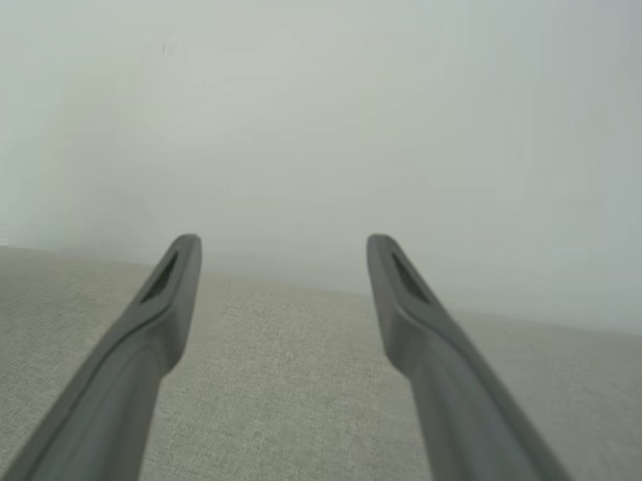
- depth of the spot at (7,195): 72.9 cm
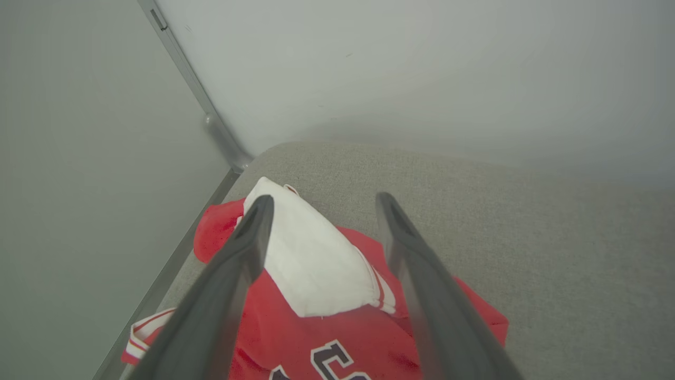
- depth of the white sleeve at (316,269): 20.2 cm
